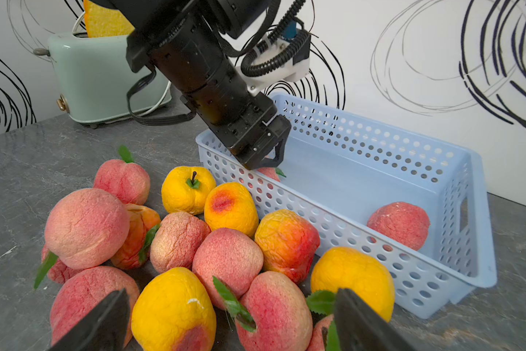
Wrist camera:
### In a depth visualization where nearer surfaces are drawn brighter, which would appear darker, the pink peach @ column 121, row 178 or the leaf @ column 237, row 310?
the pink peach

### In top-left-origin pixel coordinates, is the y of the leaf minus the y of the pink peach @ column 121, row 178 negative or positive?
positive

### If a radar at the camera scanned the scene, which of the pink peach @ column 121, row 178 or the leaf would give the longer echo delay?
the pink peach

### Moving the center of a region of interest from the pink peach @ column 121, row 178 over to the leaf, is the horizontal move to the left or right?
right

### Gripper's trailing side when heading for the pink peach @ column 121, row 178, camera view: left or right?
right

